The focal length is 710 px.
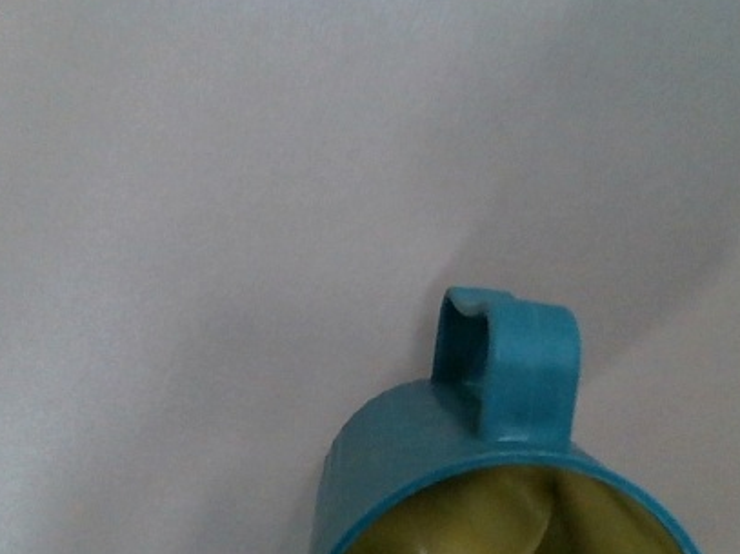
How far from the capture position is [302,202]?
274 mm

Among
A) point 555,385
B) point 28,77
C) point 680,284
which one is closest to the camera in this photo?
point 555,385

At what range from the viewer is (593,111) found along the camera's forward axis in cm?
26.8

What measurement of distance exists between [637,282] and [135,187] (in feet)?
0.655

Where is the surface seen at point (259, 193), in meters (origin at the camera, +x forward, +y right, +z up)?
(0.273, -0.043, 0.032)

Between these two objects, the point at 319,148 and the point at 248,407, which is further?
the point at 248,407

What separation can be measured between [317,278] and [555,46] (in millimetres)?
123

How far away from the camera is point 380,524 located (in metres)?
0.207

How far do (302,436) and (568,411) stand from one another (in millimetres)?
187

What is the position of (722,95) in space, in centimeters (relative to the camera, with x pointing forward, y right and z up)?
(26.7, 13.0, 6.7)

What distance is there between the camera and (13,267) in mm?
277

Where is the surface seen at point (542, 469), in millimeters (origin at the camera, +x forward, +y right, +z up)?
(206, 51, -57)

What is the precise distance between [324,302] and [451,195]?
6.5 cm

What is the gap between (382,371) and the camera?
0.289 m

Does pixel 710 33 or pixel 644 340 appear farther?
pixel 644 340

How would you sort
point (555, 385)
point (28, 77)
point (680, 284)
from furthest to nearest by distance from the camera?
point (680, 284) → point (28, 77) → point (555, 385)

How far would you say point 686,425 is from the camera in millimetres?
296

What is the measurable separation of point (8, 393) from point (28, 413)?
12 millimetres

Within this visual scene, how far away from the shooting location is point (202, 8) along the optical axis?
258mm

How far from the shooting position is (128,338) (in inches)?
11.18

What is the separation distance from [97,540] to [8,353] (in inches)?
3.65

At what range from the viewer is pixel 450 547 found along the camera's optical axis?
0.206 m

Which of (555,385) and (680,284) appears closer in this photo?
(555,385)
